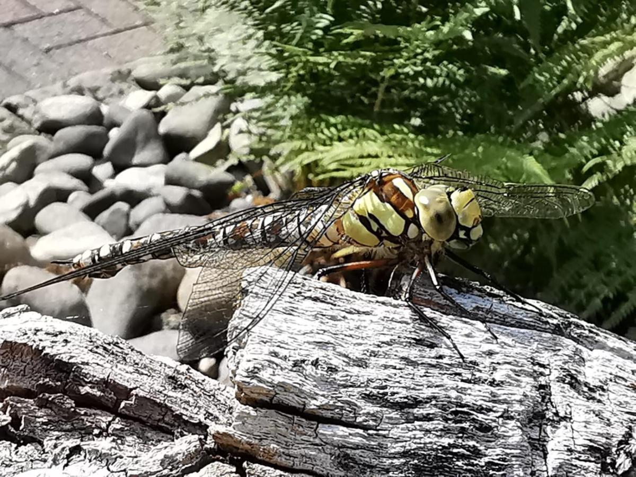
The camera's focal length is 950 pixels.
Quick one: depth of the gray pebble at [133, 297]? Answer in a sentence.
In camera coordinates, the gray pebble at [133, 297] has a depth of 45 cm.

